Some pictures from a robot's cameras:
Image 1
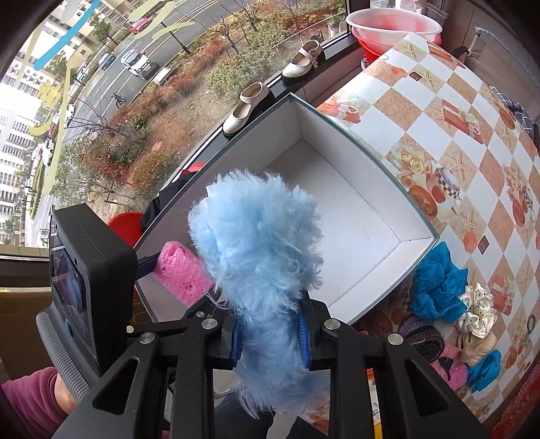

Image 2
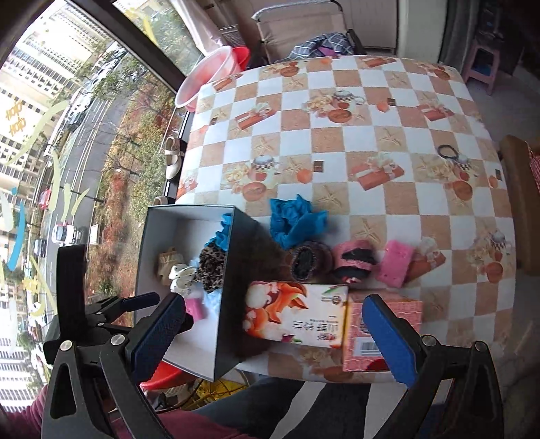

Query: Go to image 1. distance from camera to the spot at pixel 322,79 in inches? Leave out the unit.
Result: 29.7
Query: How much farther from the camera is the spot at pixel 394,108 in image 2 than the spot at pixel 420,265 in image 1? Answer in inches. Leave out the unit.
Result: 6.0
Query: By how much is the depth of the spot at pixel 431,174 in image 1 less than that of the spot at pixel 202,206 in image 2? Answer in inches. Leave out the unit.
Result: 4.5
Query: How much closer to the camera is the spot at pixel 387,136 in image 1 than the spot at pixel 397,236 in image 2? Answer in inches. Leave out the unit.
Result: 2.6
